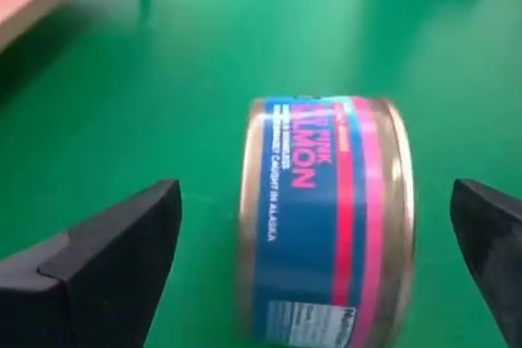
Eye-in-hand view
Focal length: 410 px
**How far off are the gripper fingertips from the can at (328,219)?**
Roughly 10 mm.

